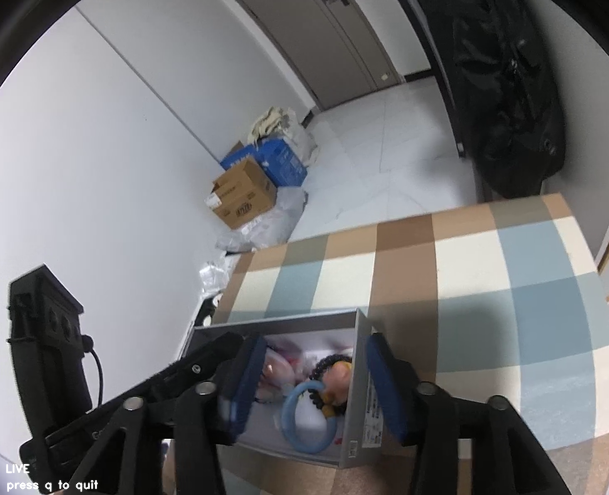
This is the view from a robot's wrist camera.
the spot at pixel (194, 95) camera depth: 1179 mm.
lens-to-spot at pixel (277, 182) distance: 1272 mm.
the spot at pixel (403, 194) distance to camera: 922 mm.
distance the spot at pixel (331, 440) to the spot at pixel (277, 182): 1230 mm.
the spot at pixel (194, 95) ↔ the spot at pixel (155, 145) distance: 448 mm.
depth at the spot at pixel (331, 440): 144 mm.
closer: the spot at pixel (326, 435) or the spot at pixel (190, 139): The spot at pixel (326, 435).
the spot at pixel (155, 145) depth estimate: 974 mm.
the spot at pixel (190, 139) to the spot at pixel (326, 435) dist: 1359 mm.
